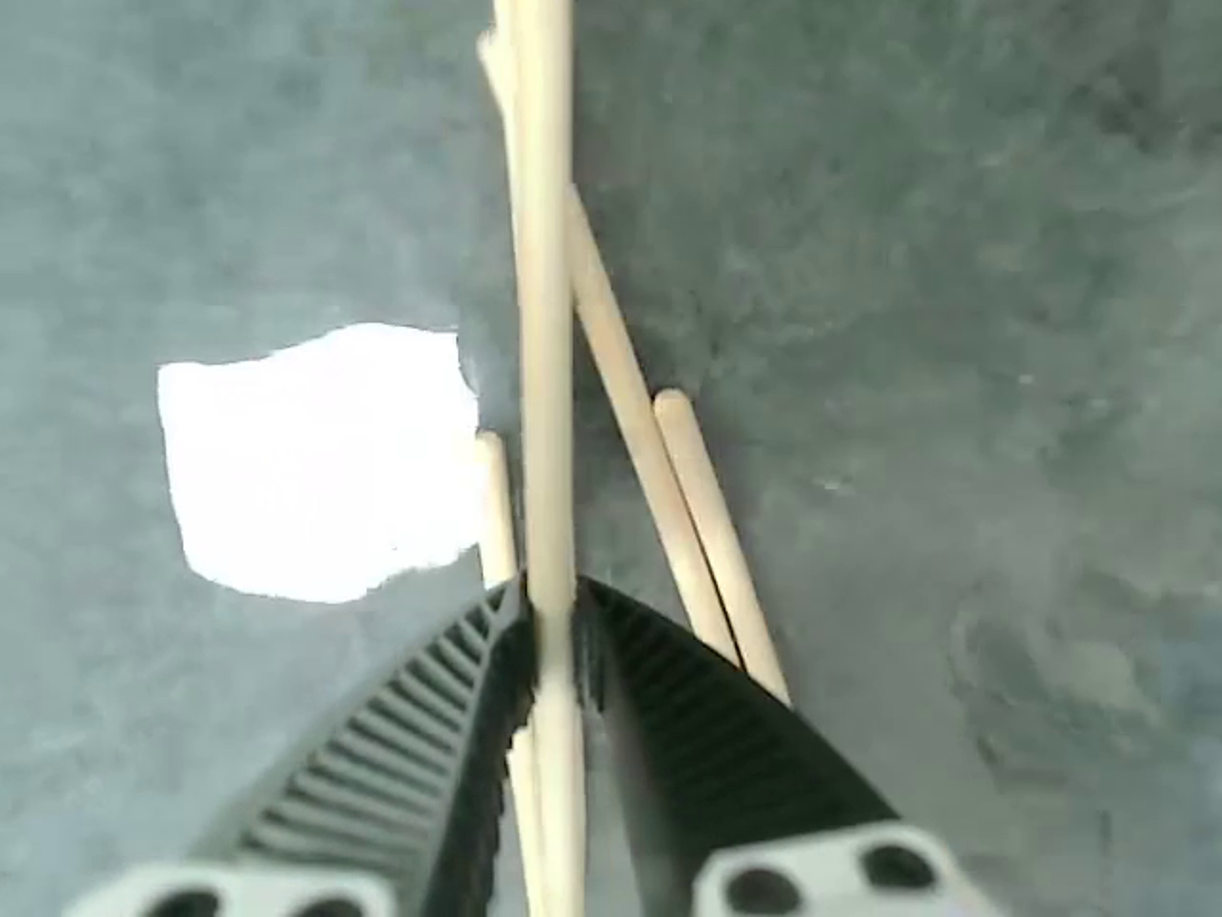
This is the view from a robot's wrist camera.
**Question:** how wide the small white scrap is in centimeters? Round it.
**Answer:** 5

